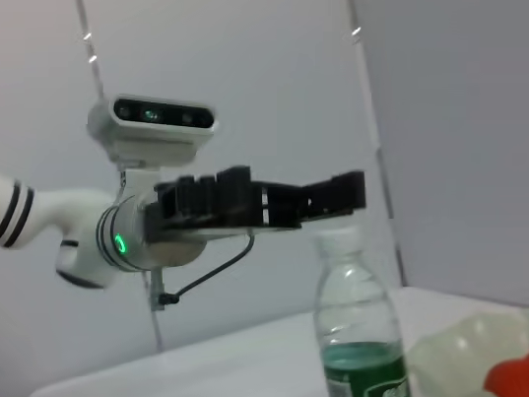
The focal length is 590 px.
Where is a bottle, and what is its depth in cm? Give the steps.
Pixel: (359, 338)
Edge pixels: (322, 359), (402, 343)
Span in the image = sqrt((402 - 322)^2 + (359 - 343)^2) = 82 px
Physical span: about 5.7 cm
Distance = focal length * physical span / span in the image = 590 * 5.7 / 82 = 41.0 cm
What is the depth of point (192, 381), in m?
0.71
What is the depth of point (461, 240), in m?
0.82
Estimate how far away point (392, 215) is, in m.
0.96
